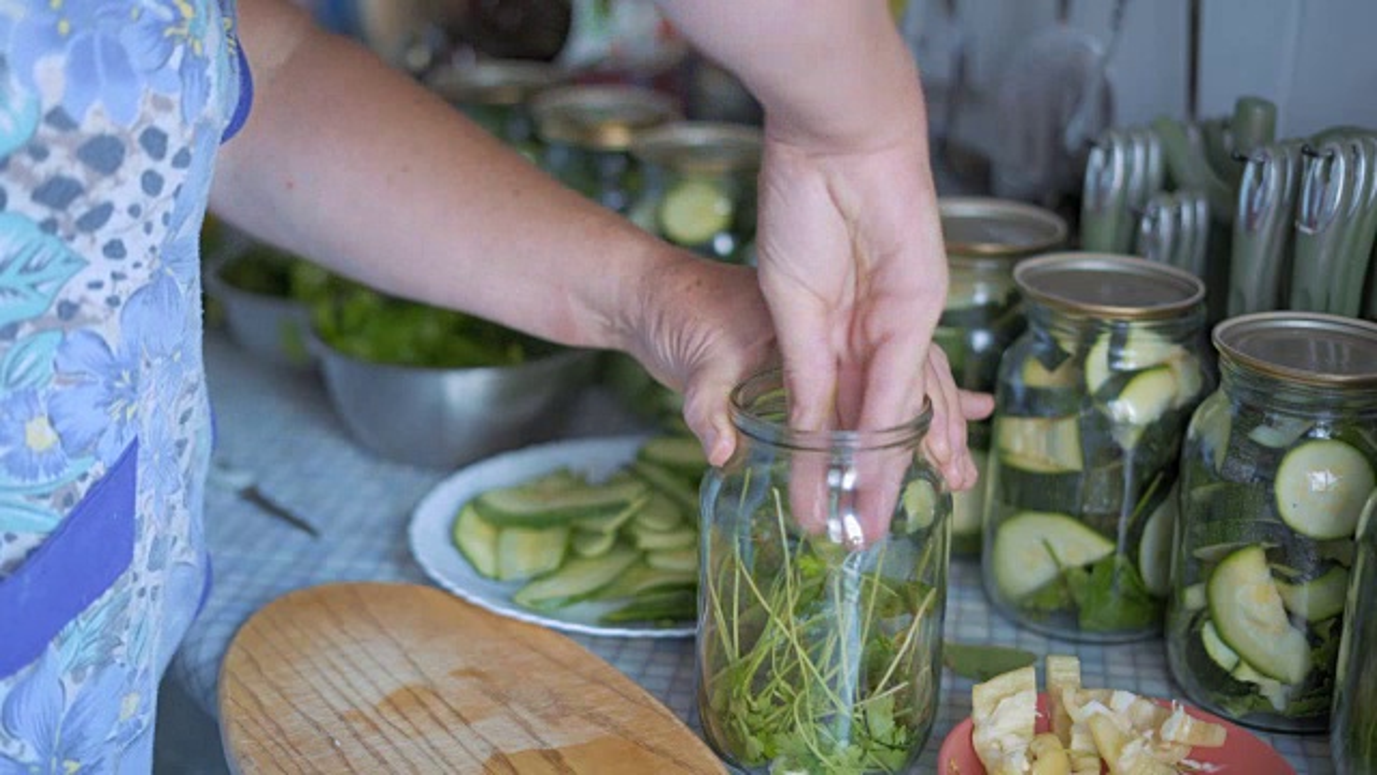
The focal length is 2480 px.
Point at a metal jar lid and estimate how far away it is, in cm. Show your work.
Position in the image: (1109, 287)
Opposite edges: (1014, 276), (1203, 296)
Apparent size = √((1203 − 1014)² + (296 − 276)²) = 190 px
Physical size ≈ 9.1 cm
Distance = focal length × physical size ÷ apparent size = 2480 × 9.1 ÷ 190 = 118.8 cm
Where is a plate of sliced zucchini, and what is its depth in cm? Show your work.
Position in the image: (573, 534)
Opposite edges: (412, 534), (696, 534)
Apparent size = 696 − 412 = 284 px
Physical size ≈ 14.7 cm
Distance = focal length × physical size ÷ apparent size = 2480 × 14.7 ÷ 284 = 128.4 cm
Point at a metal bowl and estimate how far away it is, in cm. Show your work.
Position in the image: (452, 405)
Opposite edges: (334, 405), (571, 403)
Apparent size = √((571 − 334)² + (405 − 403)²) = 237 px
Physical size ≈ 13.5 cm
Distance = focal length × physical size ÷ apparent size = 2480 × 13.5 ÷ 237 = 141.3 cm
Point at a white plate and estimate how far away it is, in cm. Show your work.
Position in the image: (510, 474)
Opposite edges: (418, 506), (693, 625)
Apparent size = √((693 − 418)² + (625 − 506)²) = 300 px
Physical size ≈ 16.1 cm
Distance = focal length × physical size ÷ apparent size = 2480 × 16.1 ÷ 300 = 133.1 cm
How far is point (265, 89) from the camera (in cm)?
118.1
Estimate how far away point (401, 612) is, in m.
1.220
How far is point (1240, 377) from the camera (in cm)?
109.8
